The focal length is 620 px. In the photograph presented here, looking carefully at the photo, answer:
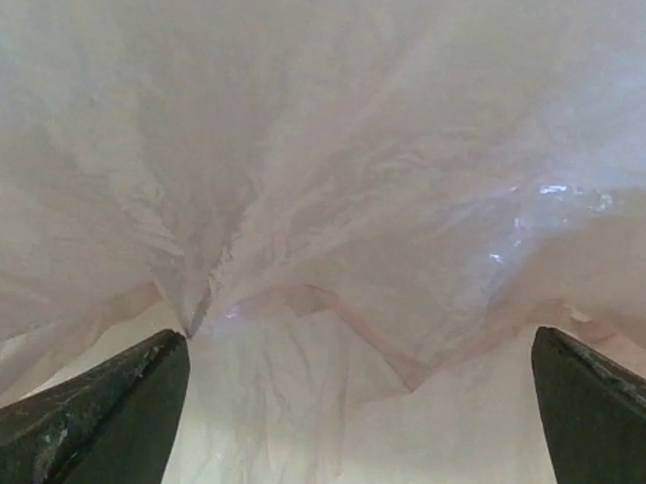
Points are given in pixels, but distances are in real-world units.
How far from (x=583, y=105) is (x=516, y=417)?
3.05 inches

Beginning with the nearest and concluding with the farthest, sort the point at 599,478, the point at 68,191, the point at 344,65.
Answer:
the point at 599,478 < the point at 344,65 < the point at 68,191

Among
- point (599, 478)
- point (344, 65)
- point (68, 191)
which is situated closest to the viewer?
point (599, 478)

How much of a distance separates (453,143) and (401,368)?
0.058 m

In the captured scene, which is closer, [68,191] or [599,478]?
[599,478]

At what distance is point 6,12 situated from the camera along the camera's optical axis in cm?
13.3

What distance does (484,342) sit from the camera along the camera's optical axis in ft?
0.488

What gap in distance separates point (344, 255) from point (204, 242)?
0.109ft

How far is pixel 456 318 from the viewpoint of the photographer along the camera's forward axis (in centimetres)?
14.5

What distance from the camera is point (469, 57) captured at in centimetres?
12.3

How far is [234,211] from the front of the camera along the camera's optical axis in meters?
0.145

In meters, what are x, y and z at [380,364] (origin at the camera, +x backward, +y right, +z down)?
(-0.155, 0.015, 0.031)

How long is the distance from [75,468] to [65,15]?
9.0 centimetres

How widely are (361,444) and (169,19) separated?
0.359 feet

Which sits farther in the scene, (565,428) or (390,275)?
(390,275)

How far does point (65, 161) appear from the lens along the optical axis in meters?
0.146

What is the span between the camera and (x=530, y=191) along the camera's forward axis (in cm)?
13.4

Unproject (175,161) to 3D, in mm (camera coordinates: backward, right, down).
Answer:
(-142, -33, -18)

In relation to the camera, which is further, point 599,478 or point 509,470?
point 509,470

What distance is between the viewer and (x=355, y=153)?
13.5 centimetres

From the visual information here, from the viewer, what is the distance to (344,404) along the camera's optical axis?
158mm

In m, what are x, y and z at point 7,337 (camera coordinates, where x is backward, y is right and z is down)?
(-0.161, -0.078, 0.024)

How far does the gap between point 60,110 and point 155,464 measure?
0.079 metres
